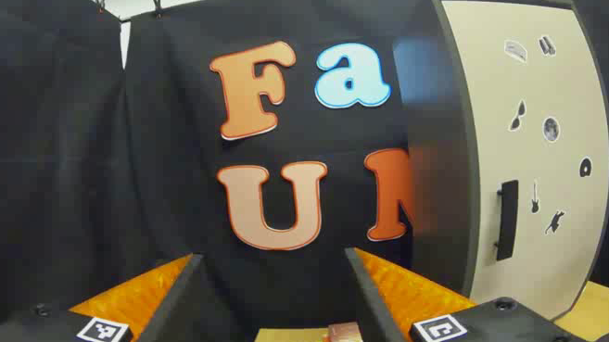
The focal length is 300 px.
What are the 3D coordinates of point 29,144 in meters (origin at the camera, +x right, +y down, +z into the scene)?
(-0.575, -0.030, 0.423)

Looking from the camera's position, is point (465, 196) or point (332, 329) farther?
point (332, 329)

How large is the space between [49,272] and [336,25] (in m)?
1.09

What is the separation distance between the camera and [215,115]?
846mm

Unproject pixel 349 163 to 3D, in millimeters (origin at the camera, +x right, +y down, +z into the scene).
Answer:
(127, -21, 823)

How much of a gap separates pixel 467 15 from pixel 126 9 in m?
1.09

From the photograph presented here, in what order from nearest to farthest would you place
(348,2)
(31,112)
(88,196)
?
1. (31,112)
2. (88,196)
3. (348,2)

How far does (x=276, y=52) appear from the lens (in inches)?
32.33

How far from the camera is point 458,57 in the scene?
375 millimetres

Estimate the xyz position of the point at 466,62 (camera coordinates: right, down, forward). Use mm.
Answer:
(274, -186, 405)

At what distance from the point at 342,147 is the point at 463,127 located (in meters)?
0.45

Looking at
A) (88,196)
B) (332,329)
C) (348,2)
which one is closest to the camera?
(88,196)

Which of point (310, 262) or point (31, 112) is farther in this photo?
point (310, 262)

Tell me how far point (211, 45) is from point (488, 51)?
2.612ft

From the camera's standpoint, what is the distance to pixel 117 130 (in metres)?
0.76

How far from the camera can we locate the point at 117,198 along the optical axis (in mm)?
725

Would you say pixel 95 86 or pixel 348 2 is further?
pixel 348 2

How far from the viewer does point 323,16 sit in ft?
2.65

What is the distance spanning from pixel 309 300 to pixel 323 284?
8.7 centimetres

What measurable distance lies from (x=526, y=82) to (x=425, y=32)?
0.22m

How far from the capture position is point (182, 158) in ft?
2.85

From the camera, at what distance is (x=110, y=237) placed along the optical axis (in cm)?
67.9

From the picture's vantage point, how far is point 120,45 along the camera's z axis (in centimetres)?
78.8
